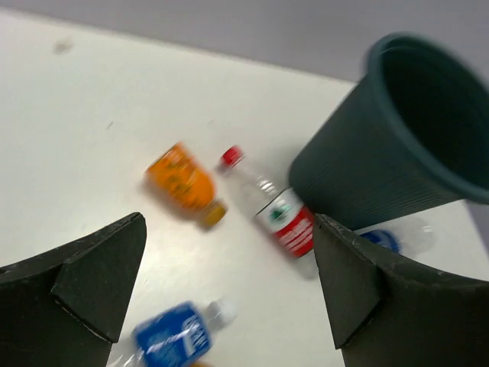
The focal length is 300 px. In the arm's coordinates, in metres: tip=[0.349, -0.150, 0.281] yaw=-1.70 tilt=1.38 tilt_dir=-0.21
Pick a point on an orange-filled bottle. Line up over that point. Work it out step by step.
Orange-filled bottle: pixel (176, 172)
Where the gripper would land: (152, 292)
Offset right in the image ≈ 0.001 m
Offset up in the image ≈ 0.137 m
Image right, in the arm's axes = (cos(yaw), sin(yaw)) = (cos(-1.70), sin(-1.70)) = (-0.129, -0.992)
Image up, in the arm's axes = (-sin(yaw), cos(yaw)) = (0.992, -0.129)
Move = offset right × image right + offset up × image up = 0.001 × (-0.129, -0.992) + 0.137 × (0.992, -0.129) = (0.136, -0.019) m
Target = tip + move = (0.349, -0.150) + (0.136, -0.019) = (0.485, -0.169) m
Length of the move = √(0.136² + (-0.019)²) = 0.137 m
Already lined up (within 0.02 m)? 0.137 ≥ 0.02, so no
